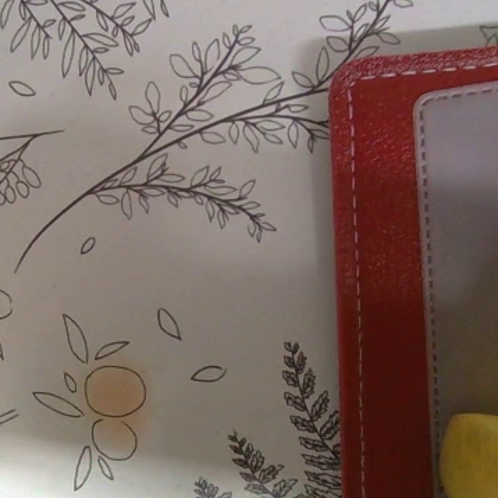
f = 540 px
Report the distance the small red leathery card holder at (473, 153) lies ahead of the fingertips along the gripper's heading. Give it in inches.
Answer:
0.6
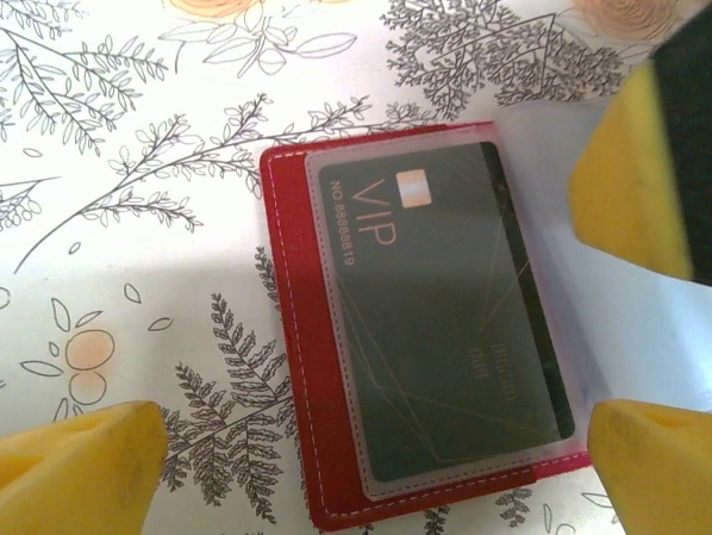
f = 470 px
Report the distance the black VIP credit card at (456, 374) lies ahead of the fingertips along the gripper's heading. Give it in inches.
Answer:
1.0
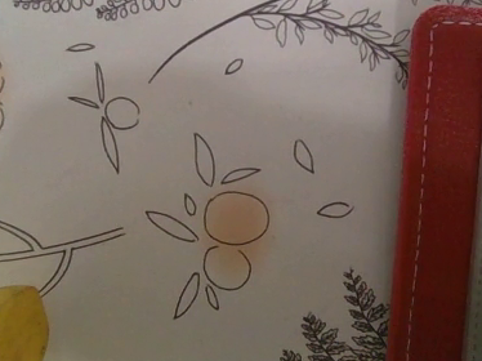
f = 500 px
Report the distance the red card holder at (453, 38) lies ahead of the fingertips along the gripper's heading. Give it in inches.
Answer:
0.8
